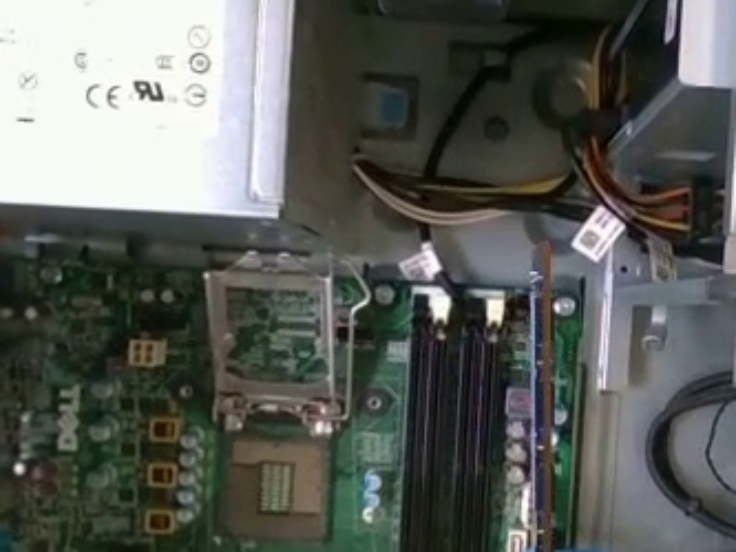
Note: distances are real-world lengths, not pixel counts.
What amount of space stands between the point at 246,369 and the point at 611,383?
0.146 metres

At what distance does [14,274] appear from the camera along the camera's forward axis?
36.4cm

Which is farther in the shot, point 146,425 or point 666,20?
point 146,425

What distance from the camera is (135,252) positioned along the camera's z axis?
36.5 cm

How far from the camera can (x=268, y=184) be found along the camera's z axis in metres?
0.212

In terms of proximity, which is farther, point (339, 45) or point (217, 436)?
point (217, 436)

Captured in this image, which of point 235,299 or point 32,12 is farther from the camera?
point 235,299

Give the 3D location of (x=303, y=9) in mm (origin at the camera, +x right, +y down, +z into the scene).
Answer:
(-15, -66, 225)

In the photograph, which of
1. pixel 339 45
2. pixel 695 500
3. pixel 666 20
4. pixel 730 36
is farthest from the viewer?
pixel 695 500

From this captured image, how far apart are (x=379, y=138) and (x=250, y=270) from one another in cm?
7.8

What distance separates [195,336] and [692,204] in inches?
7.85

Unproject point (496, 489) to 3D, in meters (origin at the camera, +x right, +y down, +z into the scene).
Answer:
(0.050, 0.084, 0.337)

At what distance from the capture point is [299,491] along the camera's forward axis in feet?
1.145

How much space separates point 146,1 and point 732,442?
10.77 inches

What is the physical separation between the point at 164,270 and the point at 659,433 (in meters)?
0.211

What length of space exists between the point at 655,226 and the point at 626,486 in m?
0.113

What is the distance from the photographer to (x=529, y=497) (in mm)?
333

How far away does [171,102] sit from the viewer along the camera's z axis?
21.5 cm

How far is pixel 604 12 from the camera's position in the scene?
0.319 m

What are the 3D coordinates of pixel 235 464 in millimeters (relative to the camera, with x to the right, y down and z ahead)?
(-52, 75, 352)

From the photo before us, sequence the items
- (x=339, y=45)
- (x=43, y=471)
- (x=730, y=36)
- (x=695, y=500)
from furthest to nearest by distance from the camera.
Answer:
1. (x=43, y=471)
2. (x=695, y=500)
3. (x=339, y=45)
4. (x=730, y=36)

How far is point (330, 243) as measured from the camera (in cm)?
29.6

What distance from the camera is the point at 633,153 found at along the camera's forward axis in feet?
0.938
